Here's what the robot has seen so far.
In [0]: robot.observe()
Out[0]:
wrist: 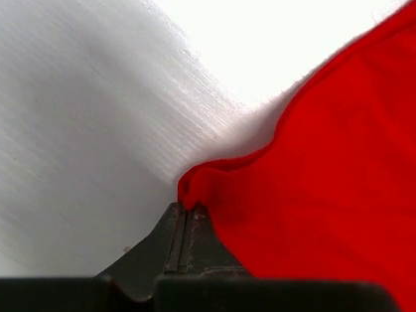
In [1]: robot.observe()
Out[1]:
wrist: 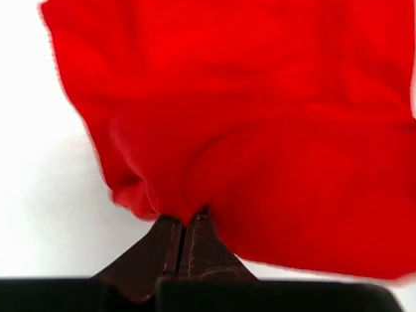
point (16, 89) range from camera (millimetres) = 257
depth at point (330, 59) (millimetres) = 289
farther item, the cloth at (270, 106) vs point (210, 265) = cloth at (270, 106)
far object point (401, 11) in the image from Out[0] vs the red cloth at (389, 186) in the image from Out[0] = red cloth at (389, 186) in the image from Out[0]
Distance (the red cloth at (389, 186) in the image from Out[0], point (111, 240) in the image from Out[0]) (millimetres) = 113
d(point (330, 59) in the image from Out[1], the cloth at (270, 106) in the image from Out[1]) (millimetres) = 56
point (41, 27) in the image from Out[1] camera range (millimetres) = 252
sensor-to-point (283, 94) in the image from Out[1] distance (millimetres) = 288
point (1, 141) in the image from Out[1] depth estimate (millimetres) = 261
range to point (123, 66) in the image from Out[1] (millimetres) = 266
